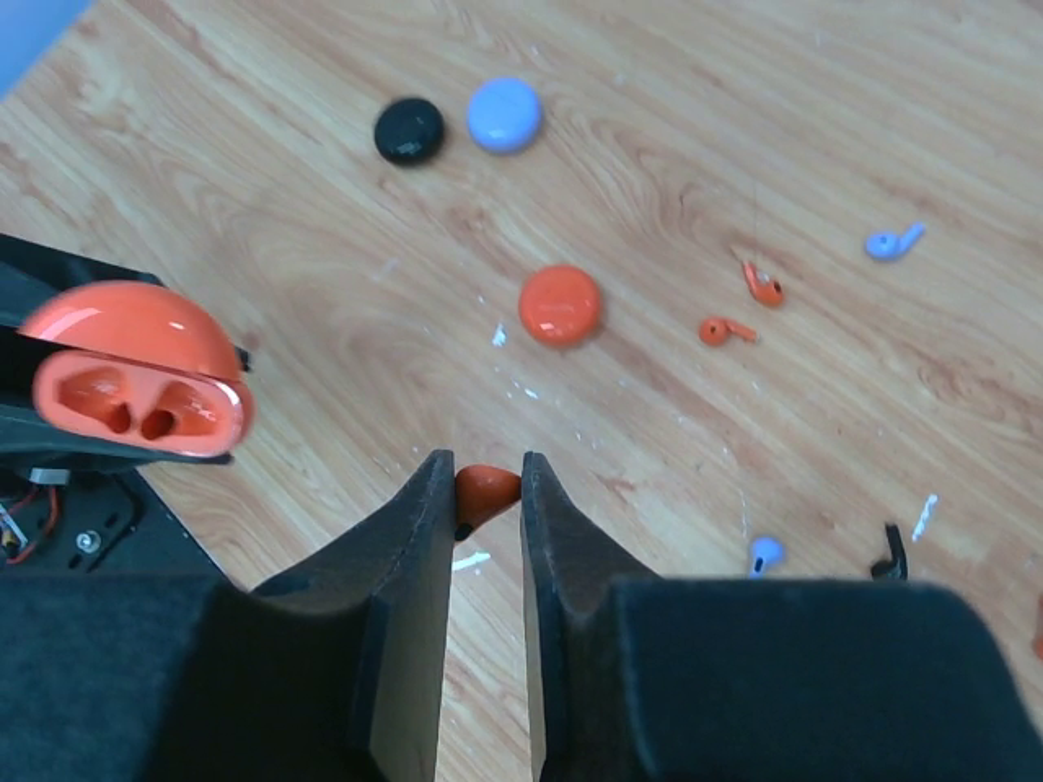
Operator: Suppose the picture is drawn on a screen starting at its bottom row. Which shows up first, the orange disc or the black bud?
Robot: the black bud
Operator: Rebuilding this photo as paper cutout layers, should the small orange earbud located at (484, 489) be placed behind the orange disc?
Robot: no
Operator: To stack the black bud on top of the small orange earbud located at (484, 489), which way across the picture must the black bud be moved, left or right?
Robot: left
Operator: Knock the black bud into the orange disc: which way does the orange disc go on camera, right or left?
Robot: left
